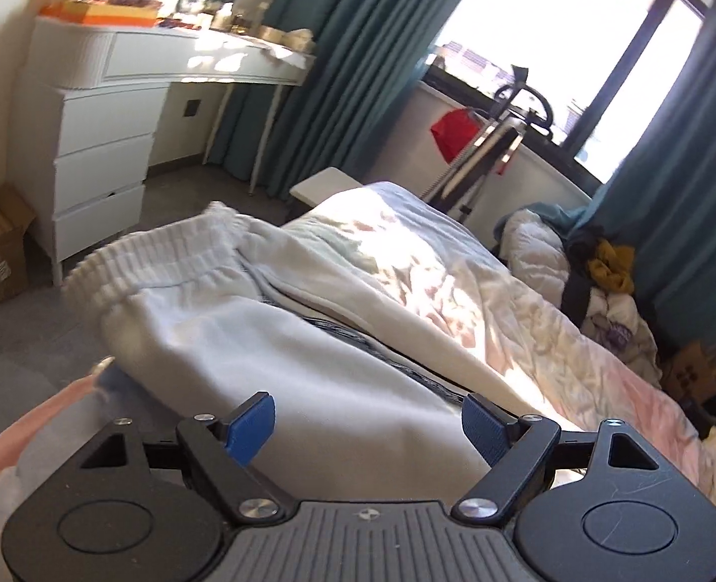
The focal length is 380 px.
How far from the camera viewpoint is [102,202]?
928 millimetres

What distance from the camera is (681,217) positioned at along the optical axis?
125.4cm

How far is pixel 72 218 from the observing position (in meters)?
0.837

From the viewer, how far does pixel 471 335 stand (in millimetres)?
520

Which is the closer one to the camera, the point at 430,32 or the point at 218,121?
the point at 430,32

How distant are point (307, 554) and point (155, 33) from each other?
1108 mm

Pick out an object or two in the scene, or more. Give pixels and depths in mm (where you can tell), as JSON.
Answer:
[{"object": "ribbed waistband", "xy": [160, 270]}, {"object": "white dresser", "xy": [99, 155], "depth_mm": 815}, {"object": "bed", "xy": [592, 361], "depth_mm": 651}]

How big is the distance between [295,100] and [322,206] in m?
1.348

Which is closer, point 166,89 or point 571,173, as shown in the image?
point 166,89

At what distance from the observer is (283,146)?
1.796 metres

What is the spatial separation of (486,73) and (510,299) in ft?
4.665

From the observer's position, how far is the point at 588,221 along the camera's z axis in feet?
4.414

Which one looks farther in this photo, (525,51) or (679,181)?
(525,51)

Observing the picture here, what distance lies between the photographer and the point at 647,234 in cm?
136.8

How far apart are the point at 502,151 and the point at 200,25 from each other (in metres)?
1.041

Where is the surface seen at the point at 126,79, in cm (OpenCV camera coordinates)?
(-61.1, -56.2, 72.8)

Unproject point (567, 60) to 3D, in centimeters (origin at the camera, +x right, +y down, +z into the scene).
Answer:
(99.6, -114.3, 135.7)

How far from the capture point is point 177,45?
0.802 metres
